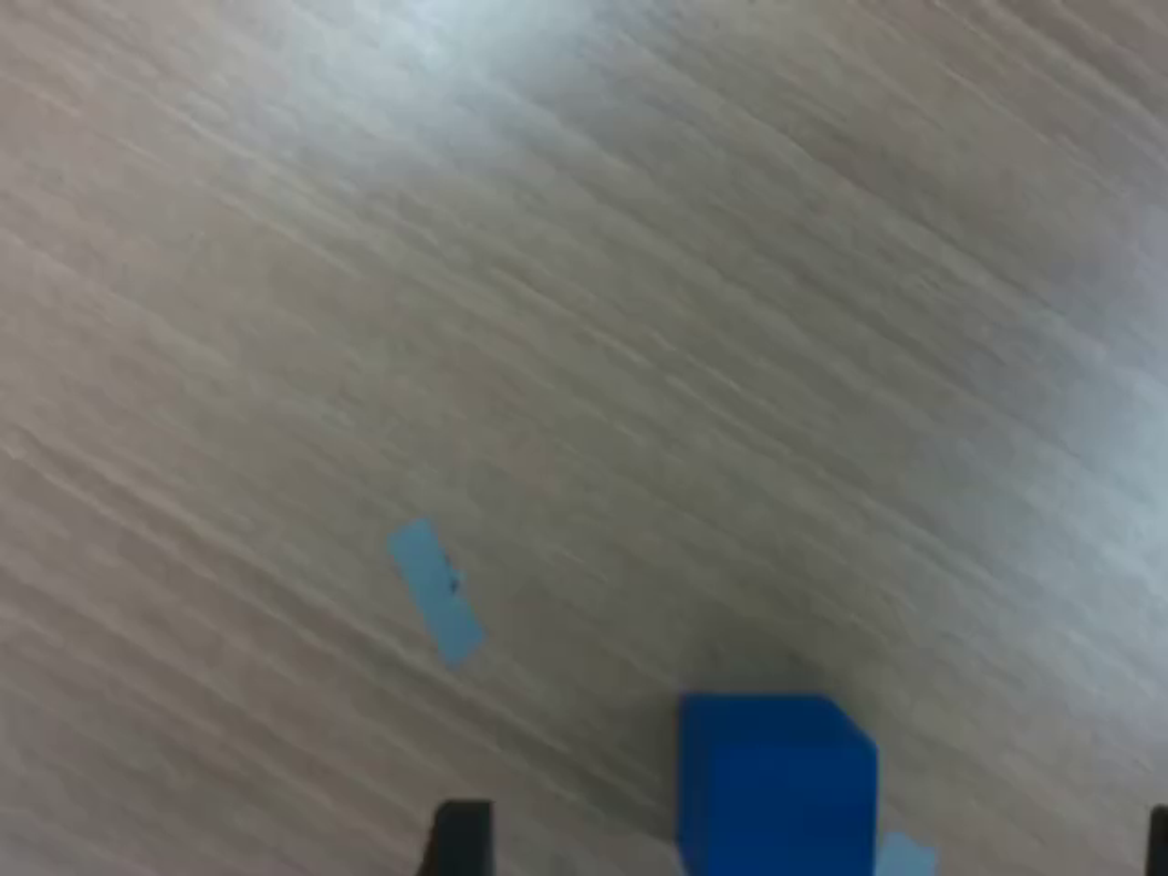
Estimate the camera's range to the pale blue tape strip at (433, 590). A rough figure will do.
7in from the camera.

